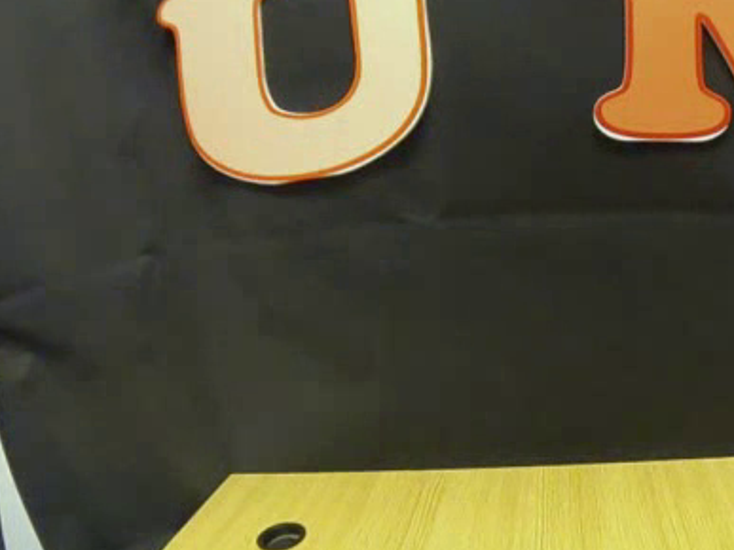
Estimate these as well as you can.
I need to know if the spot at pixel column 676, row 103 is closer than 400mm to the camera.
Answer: no
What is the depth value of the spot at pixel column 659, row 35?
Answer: 489mm
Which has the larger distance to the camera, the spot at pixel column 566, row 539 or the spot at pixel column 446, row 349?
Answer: the spot at pixel column 446, row 349
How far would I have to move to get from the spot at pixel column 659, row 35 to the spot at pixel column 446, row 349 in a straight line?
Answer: 427mm
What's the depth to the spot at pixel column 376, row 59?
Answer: 570mm
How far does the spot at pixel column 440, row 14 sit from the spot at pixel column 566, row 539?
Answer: 603mm
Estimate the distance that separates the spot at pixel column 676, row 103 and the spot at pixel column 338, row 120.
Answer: 319mm
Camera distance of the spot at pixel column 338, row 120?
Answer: 598mm
